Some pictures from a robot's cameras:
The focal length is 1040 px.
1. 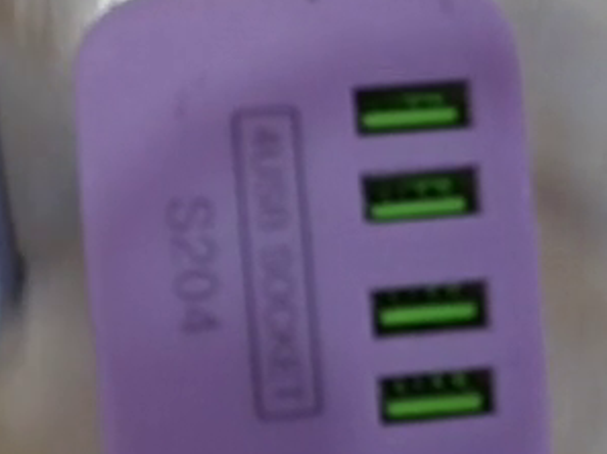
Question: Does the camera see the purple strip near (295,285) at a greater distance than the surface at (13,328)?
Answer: No

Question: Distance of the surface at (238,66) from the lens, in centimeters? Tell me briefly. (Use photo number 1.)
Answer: Measured from the camera, the surface at (238,66) is 10.7cm away.

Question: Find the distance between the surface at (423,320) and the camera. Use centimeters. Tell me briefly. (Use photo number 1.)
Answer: The camera is separated from the surface at (423,320) by 11.0cm.

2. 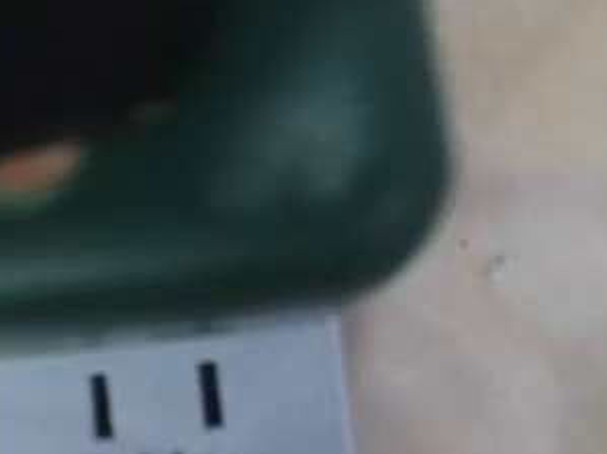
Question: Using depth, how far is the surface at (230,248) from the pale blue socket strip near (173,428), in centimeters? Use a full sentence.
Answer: The straight-line distance between the surface at (230,248) and the pale blue socket strip near (173,428) is 5.8cm.

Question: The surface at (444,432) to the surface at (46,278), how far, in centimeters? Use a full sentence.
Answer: From the surface at (444,432) to the surface at (46,278) it is 10.2cm.

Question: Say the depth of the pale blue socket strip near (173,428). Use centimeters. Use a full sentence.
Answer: The z-distance from the camera to the pale blue socket strip near (173,428) is 11.3cm.

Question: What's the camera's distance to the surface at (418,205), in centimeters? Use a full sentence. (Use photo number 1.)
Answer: The distance between the lens and the surface at (418,205) is 11.0cm.

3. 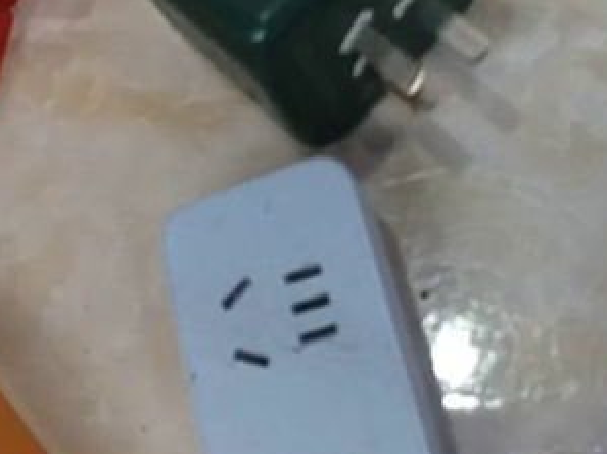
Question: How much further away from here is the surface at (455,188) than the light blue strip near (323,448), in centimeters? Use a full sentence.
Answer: From the camera, the surface at (455,188) is more distant than the light blue strip near (323,448) by 3.8cm.

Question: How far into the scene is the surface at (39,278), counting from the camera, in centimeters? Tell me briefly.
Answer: The camera is separated from the surface at (39,278) by 25.3cm.

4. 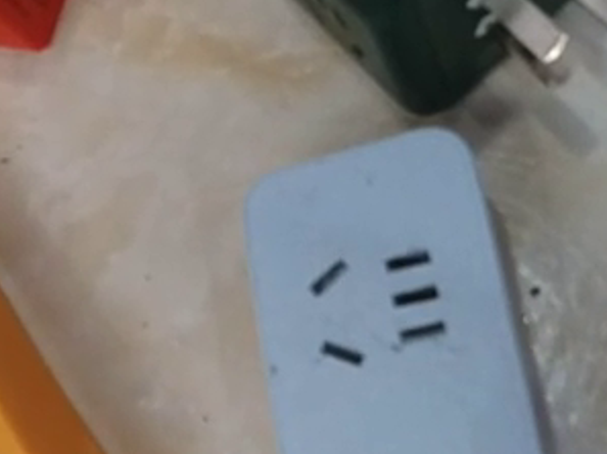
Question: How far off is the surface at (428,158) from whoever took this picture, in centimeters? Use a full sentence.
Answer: The distance between the lens and the surface at (428,158) is 18.2cm.

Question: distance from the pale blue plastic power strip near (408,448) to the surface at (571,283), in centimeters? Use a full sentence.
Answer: Going straight from the pale blue plastic power strip near (408,448) to the surface at (571,283) covers 5.1cm.

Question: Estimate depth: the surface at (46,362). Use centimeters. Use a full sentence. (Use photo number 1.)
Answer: The camera's distance to the surface at (46,362) comes out to 13.6cm.

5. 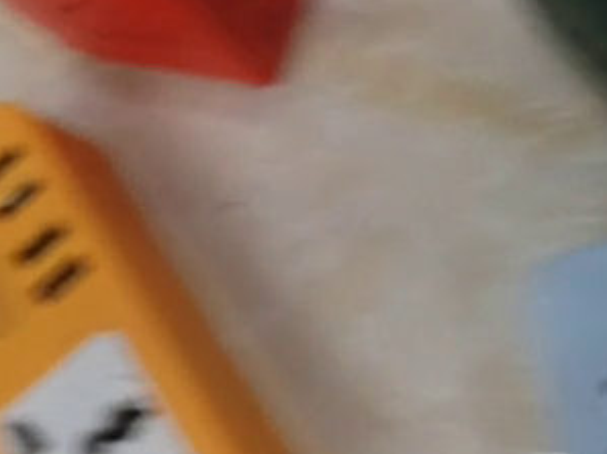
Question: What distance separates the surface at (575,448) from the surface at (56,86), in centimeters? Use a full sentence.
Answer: Taking depth into account, the surface at (575,448) and the surface at (56,86) are 15.7cm apart.

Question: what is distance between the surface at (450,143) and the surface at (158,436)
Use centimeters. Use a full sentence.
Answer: The actual distance between the surface at (450,143) and the surface at (158,436) is close to 8.4cm.

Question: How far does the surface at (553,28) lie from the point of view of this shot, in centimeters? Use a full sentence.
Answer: From where the picture was taken, the surface at (553,28) is about 19.6cm away.

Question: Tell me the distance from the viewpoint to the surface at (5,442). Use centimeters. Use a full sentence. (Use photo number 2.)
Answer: The z-distance from the camera to the surface at (5,442) is 11.4cm.

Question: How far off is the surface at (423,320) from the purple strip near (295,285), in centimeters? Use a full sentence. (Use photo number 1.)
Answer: The distance from the purple strip near (295,285) to the surface at (423,320) is 1.4cm.

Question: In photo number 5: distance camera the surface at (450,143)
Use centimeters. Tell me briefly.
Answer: The depth of the surface at (450,143) is 21.4cm.

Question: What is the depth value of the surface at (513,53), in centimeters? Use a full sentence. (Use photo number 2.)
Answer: The distance between the lens and the surface at (513,53) is 15.4cm.

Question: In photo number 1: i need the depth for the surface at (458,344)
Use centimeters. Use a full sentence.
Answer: From where the picture was taken, the surface at (458,344) is about 10.9cm away.

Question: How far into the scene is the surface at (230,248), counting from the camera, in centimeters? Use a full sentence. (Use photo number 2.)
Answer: Seen from the camera, the surface at (230,248) lies at a depth of 5.9cm.

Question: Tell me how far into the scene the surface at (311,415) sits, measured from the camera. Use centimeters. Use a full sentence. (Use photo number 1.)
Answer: The picture puts the surface at (311,415) at a depth of 10.8cm.

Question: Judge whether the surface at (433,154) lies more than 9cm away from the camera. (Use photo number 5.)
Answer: Yes

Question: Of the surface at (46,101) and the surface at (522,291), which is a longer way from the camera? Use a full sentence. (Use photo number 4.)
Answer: Measured from the camera, the farther of the surface at (46,101) and the surface at (522,291) is the surface at (46,101).

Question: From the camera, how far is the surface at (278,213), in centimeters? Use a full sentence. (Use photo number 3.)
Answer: In camera coordinates, the surface at (278,213) has a depth of 21.0cm.

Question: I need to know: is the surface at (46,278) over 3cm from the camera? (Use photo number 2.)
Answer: Yes

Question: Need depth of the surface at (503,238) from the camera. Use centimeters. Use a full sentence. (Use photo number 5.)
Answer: From where the picture was taken, the surface at (503,238) is about 20.5cm away.

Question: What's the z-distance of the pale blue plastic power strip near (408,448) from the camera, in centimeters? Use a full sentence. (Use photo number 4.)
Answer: From the look of it, the pale blue plastic power strip near (408,448) is 17.0cm from the camera.

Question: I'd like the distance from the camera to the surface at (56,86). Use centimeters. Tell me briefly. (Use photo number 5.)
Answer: The depth of the surface at (56,86) is 25.5cm.

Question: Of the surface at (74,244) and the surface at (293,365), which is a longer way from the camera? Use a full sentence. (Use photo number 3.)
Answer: Of the surface at (74,244) and the surface at (293,365), the one with the larger depth is the surface at (74,244).

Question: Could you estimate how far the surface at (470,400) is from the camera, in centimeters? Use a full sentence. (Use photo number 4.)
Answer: The picture puts the surface at (470,400) at a depth of 16.9cm.

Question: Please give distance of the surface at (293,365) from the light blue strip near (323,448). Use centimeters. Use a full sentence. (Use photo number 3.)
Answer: A straight line from the surface at (293,365) to the light blue strip near (323,448) would be 1.7cm long.

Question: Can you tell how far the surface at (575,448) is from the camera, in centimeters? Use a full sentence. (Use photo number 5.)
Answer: Relative to the camera, the surface at (575,448) sits at a depth of 16.3cm.

